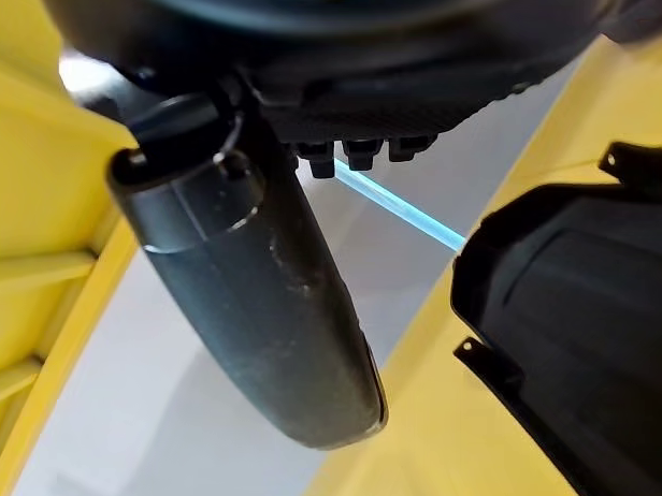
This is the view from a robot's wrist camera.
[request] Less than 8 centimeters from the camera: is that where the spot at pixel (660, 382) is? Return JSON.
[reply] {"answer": false}
